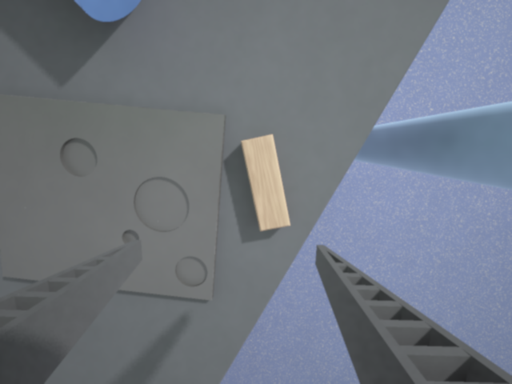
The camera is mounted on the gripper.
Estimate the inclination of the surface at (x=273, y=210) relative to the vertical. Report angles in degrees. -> 90 deg
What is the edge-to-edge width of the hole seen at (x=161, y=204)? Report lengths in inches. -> 2.1 inches
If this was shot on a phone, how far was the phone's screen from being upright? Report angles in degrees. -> 79 deg
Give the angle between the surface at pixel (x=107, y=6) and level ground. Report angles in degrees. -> 90 deg
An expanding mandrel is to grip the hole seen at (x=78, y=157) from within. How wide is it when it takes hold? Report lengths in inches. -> 1.4 inches
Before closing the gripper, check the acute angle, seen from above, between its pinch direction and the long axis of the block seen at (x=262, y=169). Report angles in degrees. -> 77 deg
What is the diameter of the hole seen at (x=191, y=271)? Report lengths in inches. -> 1.2 inches
